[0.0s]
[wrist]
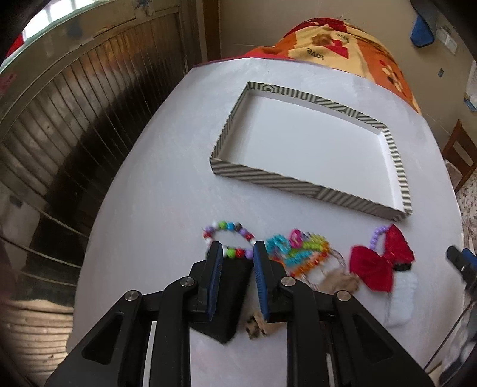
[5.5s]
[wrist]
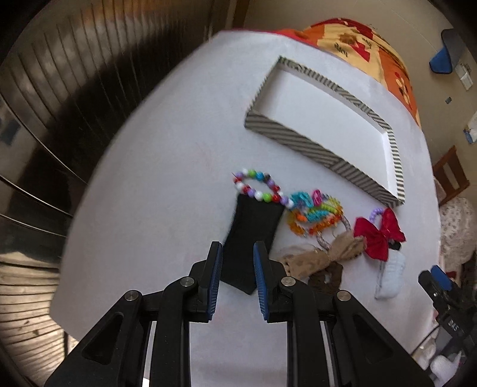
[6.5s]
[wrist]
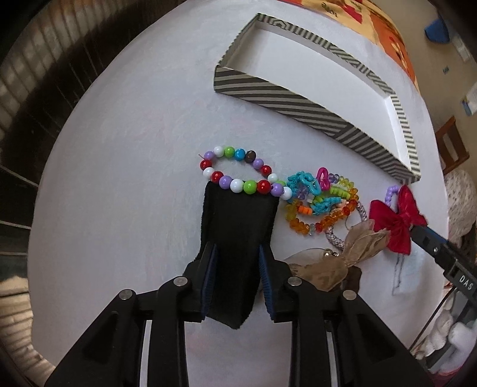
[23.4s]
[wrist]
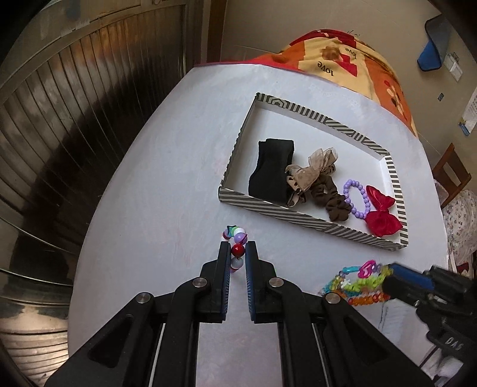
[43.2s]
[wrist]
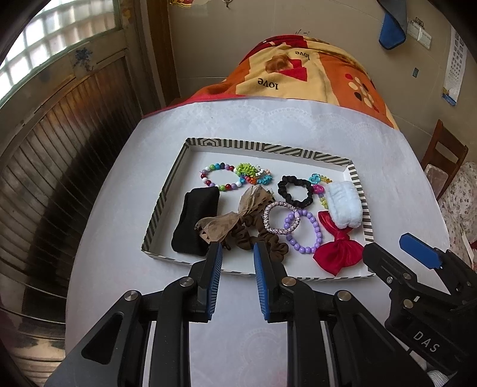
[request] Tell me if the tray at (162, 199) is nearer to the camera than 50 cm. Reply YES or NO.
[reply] YES
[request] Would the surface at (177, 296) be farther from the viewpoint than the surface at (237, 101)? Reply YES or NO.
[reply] NO
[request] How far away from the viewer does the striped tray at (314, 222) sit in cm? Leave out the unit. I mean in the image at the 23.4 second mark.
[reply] 21.5
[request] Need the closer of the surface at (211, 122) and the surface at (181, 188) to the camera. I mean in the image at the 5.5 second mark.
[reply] surface at (181, 188)
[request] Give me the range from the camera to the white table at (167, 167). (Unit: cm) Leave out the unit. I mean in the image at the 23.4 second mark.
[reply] 24.6
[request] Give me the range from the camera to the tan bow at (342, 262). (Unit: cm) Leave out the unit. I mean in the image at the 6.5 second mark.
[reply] 12.8
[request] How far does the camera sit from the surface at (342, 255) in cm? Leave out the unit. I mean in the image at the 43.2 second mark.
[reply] 22.3
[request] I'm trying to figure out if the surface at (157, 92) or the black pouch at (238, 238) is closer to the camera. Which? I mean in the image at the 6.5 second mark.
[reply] black pouch at (238, 238)
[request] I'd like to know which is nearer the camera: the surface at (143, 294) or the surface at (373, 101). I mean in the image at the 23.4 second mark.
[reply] surface at (143, 294)
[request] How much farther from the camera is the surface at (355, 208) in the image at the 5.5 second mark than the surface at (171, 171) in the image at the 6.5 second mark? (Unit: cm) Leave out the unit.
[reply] 10.9
